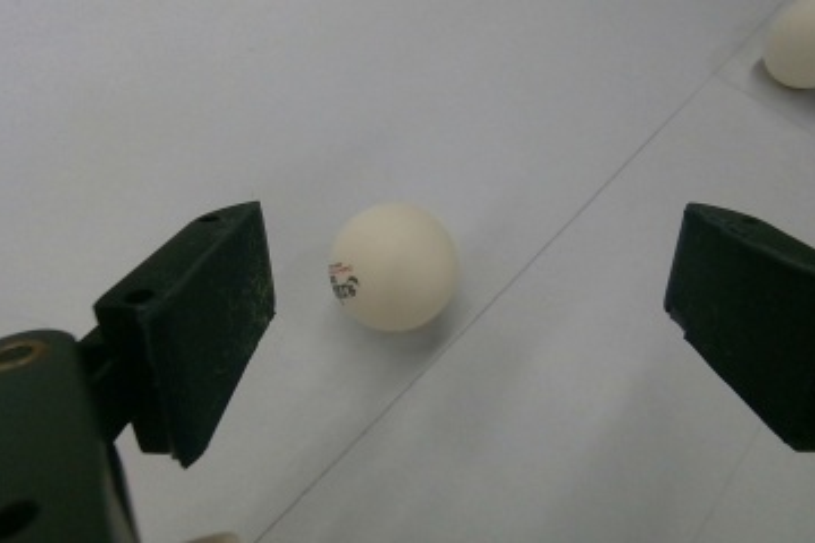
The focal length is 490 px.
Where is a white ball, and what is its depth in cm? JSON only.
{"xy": [395, 263], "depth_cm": 13.8}
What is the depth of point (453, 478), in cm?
14.4
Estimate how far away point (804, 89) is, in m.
0.227
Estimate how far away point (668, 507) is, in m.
0.144
